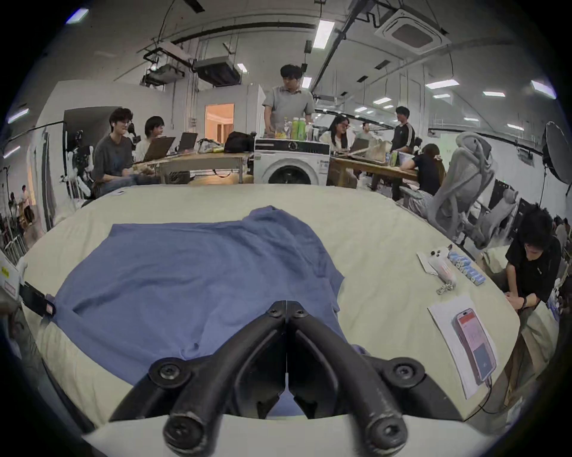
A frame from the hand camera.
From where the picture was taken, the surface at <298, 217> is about 21.3 inches away.
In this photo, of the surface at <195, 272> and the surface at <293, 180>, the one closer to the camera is the surface at <195, 272>.
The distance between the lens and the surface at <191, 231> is 15.9 inches.
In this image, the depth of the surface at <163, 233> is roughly 15.5 inches.
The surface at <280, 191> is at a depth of 33.1 inches.
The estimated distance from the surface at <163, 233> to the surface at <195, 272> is 8.4 inches.
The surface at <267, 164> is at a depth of 48.4 inches.
